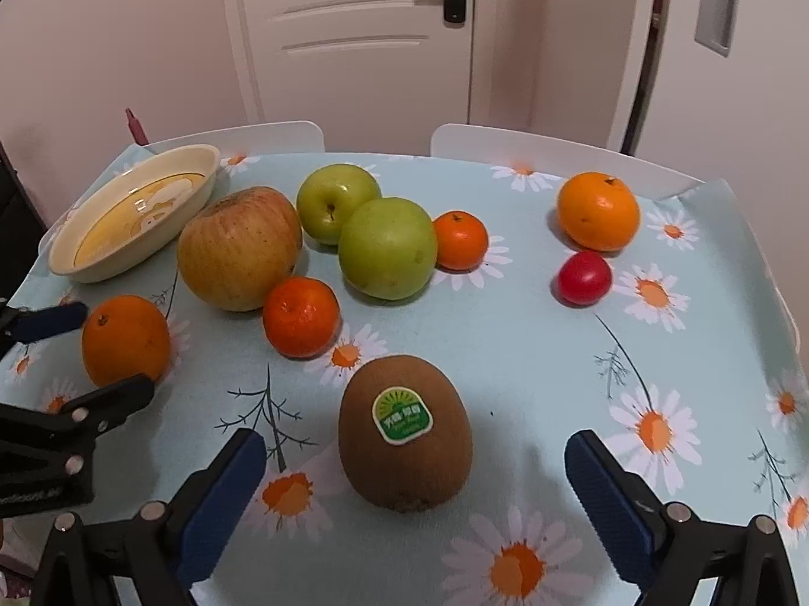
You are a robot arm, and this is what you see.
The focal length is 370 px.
Would a camera move just long enough to touch the kiwi be too short to touch the small red fruit @ <584, 276>?
Yes

If someone pokes the right side of the kiwi from the camera's perspective, does it slide closer or farther with respect to the small red fruit @ <584, 276>?
Farther

In a Ken Burns effect going from the kiwi to the small red fruit @ <584, 276>, does the view drift right or left?
Right

If paint floods the photo upward from the bottom, does the small red fruit @ <584, 276> stay clear of it longer than the kiwi?
Yes

Suppose the image is rotated 180 degrees. Which of the small red fruit @ <584, 276> or the kiwi would end up nearer the bottom edge?
The small red fruit

To focus on the kiwi instead of the small red fruit @ <584, 276>, should a photographer set the lens nearer or farther?
Nearer

